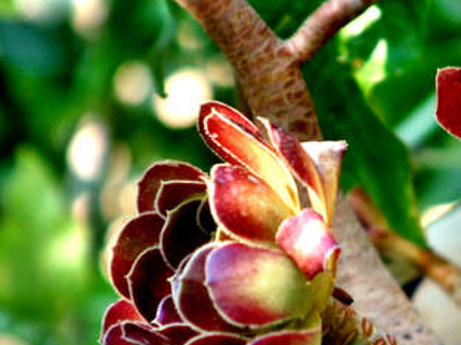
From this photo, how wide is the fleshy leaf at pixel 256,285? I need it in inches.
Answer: 0.8 inches
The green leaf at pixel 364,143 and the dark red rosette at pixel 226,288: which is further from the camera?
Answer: The green leaf
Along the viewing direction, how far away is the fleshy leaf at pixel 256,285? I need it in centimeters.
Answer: 39.1 centimeters
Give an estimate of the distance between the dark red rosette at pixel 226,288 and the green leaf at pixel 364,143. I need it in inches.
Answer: 10.1 inches
